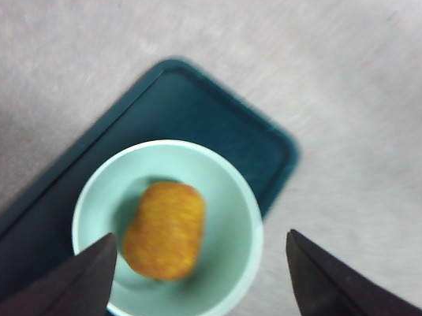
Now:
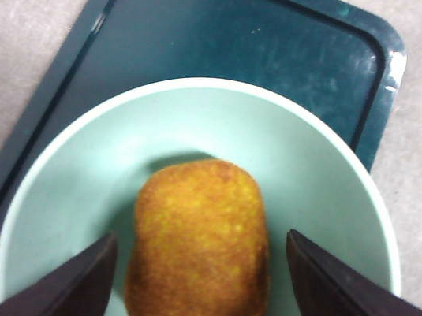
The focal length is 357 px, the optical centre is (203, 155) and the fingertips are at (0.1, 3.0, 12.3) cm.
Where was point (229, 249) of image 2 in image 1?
[184, 225]
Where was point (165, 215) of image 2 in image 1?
[156, 202]
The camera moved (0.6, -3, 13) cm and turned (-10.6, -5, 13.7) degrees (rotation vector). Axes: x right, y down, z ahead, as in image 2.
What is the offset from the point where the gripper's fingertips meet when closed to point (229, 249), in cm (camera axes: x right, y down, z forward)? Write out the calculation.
Same point in image 1: (184, 225)
Lens distortion: small
Corrected for the turn = (184, 225) rotated by (10.6, 5, -13.7) degrees = (224, 157)
Disparity in y = 157 - 249 = -92 px
Pixels from centre = 157 - 155 = 2 px
Depth = (focal length · move down - pixels from centre · move ahead) / disparity = (357 · (-3) - 2 · 13) / (-92) = (-1071 - 26) / (-92) = -1097 / (-92) = 11.9 cm
Right of the camera = (x - centre x) · depth / focal length = (229 - 203) · 11.9 / 357 = 0.9 cm
Down from the camera = (y - centre y) · depth / focal length = (249 - 155) · 11.9 / 357 = 3.1 cm
Offset = (right, down, depth) - fingertips = (0.9, 3.1, 11.9) - (0.1, 3.0, 12.3) = (0.8, 0.1, -0.4) cm
Is that point where the fingertips would close? yes
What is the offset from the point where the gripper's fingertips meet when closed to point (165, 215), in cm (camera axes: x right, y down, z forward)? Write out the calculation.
Same point in image 1: (156, 202)
Lens distortion: small
Corrected for the turn = (156, 202) rotated by (10.6, 5, -13.7) degrees = (192, 142)
Disparity in y = 142 - 215 = -73 px
Pixels from centre = 142 - 155 = -13 px
Depth = (focal length · move down - pixels from centre · move ahead) / disparity = (357 · (-3) - (-13) · 13) / (-73) = (-1071 - (-169)) / (-73) = -902 / (-73) = 12.4 cm
Right of the camera = (x - centre x) · depth / focal length = (165 - 203) · 12.4 / 357 = -1.3 cm
Down from the camera = (y - centre y) · depth / focal length = (215 - 155) · 12.4 / 357 = 2.1 cm
Offset = (right, down, depth) - fingertips = (-1.3, 2.1, 12.4) - (0.1, 3.0, 12.3) = (-1.4, -0.9, 0.1) cm
Is that point where the fingertips would close? yes
